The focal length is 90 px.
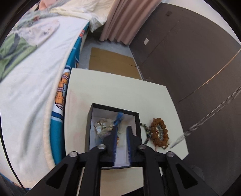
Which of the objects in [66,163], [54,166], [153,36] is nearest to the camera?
[66,163]

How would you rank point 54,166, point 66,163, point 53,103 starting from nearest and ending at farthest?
point 66,163 < point 54,166 < point 53,103

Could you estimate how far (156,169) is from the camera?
0.164 feet

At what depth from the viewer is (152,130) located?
0.830 feet

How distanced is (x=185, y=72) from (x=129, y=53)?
107.4cm

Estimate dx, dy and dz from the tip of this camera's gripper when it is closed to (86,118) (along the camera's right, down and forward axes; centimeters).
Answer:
(-8.1, -0.2, 7.2)

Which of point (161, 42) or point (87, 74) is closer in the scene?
point (87, 74)

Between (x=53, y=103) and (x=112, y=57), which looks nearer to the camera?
(x=53, y=103)

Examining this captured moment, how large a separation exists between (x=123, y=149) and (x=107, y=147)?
0.464 ft

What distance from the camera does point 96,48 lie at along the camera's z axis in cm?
111.9

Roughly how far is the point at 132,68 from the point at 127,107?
3.580 feet

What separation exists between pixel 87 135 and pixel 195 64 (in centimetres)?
88.8

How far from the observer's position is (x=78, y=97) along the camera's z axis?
0.217m

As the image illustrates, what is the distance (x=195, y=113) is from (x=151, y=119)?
554 mm

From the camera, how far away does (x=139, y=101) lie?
311mm

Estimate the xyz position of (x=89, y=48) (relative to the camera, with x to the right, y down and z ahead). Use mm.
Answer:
(-440, -776, 1052)

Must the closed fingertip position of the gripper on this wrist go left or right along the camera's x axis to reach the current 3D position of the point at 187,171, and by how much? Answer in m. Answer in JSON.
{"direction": "right", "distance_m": 0.048}

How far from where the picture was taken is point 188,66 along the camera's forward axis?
605 millimetres

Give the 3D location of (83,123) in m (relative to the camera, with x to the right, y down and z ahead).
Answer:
(-0.085, 0.043, 0.195)

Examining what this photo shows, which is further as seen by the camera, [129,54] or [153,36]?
[129,54]

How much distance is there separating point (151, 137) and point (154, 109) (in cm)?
11.1

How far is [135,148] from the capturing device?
80 millimetres

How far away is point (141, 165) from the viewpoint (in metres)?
0.067

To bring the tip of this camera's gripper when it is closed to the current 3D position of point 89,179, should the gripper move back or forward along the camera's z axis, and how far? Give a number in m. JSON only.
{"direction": "back", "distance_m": 0.089}

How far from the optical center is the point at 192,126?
0.564m

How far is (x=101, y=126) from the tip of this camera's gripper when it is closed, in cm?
8.9

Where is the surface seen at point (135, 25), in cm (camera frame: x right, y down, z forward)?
(22.9, -131.1, 110.6)
